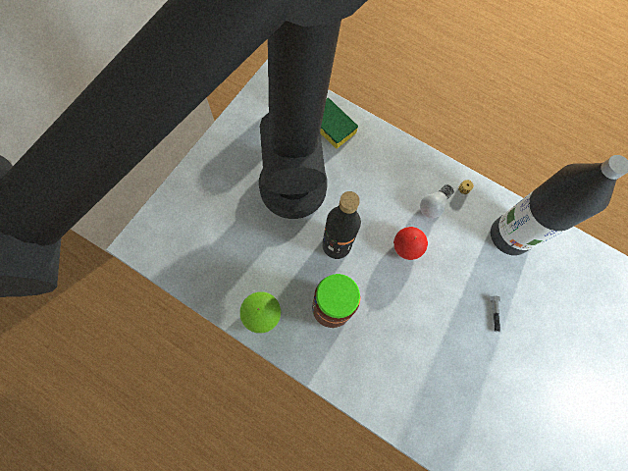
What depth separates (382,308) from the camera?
32.10 inches

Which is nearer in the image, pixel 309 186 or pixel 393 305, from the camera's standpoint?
pixel 309 186

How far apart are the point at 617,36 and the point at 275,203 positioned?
1.906 meters

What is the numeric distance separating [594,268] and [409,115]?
997 mm

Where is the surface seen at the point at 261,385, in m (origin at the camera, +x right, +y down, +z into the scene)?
(-0.167, 0.476, 1.329)

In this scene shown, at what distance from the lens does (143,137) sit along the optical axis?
1.350ft

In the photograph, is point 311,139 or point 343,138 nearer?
point 311,139

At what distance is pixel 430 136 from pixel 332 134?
865 millimetres

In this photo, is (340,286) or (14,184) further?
(340,286)

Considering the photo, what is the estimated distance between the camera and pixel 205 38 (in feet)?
1.207

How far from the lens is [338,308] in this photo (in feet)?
2.204

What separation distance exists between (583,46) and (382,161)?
4.931 ft

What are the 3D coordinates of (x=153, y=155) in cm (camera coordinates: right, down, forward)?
(-50.9, -25.4, 132.5)

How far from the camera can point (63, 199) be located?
0.424 m

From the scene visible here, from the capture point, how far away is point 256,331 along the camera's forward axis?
0.747 meters

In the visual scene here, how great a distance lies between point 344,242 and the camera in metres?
0.740

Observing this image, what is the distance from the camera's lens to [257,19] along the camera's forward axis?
37.1cm
